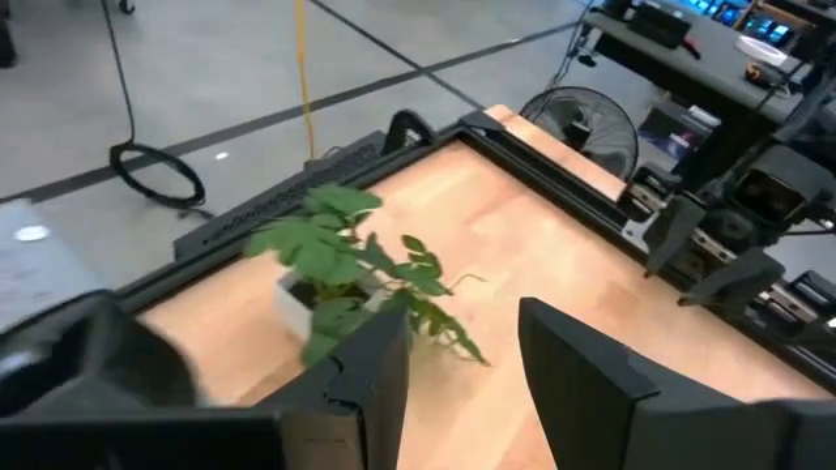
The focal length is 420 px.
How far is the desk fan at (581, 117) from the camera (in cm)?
175.1
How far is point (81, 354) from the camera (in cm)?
16.0
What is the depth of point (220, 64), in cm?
215.9
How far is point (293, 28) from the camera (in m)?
2.677
